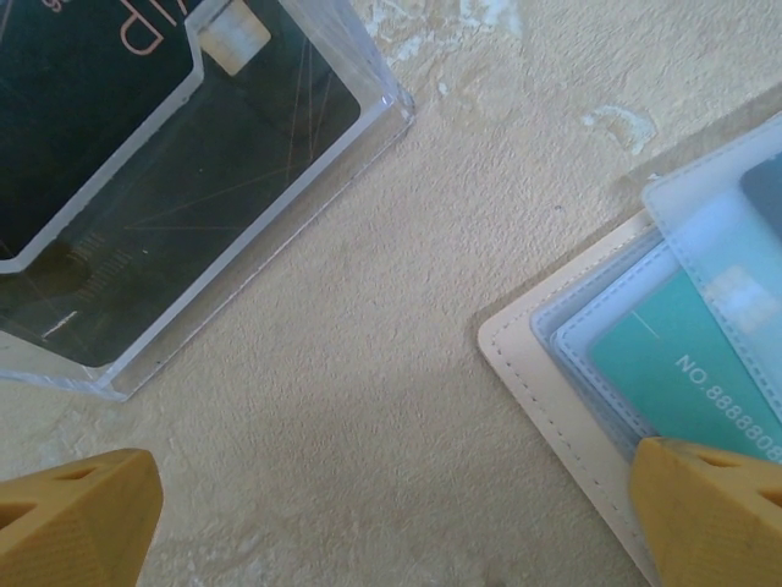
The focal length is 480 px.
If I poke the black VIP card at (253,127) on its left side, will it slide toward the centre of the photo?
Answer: Yes.
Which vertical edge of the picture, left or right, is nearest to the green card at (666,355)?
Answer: Right.
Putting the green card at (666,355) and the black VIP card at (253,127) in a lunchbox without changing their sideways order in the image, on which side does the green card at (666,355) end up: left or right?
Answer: Right.
